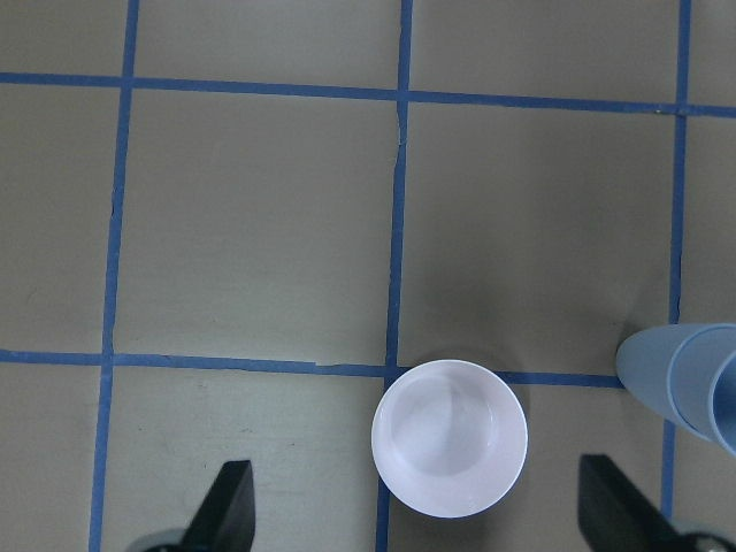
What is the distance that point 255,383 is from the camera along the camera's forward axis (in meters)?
0.449

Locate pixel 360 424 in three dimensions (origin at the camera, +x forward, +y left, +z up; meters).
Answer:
(0.449, 0.009, -0.123)

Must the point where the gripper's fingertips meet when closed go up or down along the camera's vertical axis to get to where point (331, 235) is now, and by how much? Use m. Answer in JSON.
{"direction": "up", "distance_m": 0.094}

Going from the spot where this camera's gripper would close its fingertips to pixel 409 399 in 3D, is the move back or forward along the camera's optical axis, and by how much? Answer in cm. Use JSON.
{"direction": "forward", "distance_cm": 28.6}

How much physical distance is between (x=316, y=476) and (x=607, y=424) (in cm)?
24.9

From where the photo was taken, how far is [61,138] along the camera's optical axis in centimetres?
45.6

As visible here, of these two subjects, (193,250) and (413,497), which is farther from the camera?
(193,250)

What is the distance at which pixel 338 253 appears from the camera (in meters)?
0.454

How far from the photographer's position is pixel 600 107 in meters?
0.460

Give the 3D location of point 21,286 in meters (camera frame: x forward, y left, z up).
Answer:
(0.451, 0.296, -0.007)

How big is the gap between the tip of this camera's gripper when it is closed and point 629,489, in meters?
0.061

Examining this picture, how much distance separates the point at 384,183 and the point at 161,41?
0.228m

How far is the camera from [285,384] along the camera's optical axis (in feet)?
1.474

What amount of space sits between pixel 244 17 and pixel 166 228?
0.194m

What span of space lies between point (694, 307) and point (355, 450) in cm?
31.2

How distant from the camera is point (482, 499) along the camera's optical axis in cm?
41.0

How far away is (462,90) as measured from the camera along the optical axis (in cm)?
45.9

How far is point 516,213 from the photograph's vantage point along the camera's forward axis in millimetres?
456

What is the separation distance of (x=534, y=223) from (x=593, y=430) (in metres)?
0.182

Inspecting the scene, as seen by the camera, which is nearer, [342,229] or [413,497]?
[413,497]

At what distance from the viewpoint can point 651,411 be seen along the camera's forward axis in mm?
451

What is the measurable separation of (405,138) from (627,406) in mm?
296

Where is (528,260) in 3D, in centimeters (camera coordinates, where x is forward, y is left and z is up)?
(45.5, -13.4, 1.5)

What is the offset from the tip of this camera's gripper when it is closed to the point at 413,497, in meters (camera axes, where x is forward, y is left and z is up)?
(0.253, -0.020, -0.112)

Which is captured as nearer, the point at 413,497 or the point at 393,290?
the point at 413,497
